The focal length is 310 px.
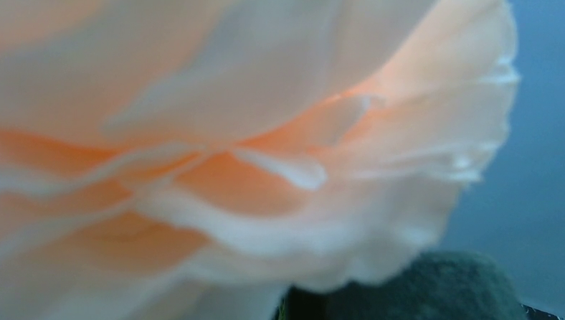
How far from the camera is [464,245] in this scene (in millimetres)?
783

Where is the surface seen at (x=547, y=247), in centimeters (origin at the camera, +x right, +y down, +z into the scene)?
(62.0, 20.4, 72.4)

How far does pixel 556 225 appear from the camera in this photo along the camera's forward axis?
2.268 feet

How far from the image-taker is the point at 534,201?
67.6 cm

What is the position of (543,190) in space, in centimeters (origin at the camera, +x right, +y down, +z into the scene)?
(55.7, 6.5, 65.9)

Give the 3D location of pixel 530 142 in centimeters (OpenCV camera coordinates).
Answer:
(49.6, -3.5, 61.5)

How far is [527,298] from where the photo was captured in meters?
0.817

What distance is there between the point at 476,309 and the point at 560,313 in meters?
1.121

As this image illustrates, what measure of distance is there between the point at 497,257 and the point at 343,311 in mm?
927

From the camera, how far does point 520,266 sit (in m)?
0.770

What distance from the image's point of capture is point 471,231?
2.485 feet

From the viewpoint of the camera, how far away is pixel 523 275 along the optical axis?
78.2cm

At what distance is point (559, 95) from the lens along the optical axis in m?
0.563

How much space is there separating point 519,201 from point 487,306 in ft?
2.726

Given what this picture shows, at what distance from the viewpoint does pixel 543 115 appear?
0.586m
